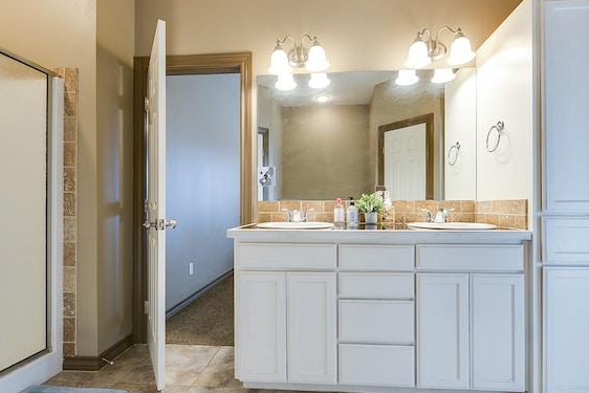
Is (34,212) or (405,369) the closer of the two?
(405,369)

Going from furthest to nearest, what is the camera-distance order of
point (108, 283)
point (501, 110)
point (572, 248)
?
point (108, 283)
point (501, 110)
point (572, 248)

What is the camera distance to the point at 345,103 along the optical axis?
2211mm

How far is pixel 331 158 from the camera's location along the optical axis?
2.23m

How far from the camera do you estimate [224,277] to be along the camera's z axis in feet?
13.5

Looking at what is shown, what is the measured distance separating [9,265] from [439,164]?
2449 millimetres

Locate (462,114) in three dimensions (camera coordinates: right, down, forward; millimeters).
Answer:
(1071, -519, 2098)

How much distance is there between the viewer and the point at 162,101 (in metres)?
1.72

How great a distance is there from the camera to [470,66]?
6.86ft

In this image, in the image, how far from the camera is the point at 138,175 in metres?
2.31

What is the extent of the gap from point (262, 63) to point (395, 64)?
2.86ft

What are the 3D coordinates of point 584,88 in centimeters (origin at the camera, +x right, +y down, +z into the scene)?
(130, -49, 146)

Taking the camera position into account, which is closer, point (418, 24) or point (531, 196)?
point (531, 196)

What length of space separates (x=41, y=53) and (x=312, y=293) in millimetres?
2081

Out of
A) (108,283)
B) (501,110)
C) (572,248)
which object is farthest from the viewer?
(108,283)

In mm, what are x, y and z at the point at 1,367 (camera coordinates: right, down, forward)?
(-1403, 821, 1648)

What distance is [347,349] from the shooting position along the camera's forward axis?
1.59m

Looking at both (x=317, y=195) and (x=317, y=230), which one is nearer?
(x=317, y=230)

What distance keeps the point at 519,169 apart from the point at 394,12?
1277 mm

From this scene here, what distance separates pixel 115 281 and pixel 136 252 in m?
0.22

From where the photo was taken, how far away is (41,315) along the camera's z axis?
6.16ft

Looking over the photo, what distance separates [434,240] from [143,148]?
6.29 feet

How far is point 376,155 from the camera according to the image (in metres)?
2.19
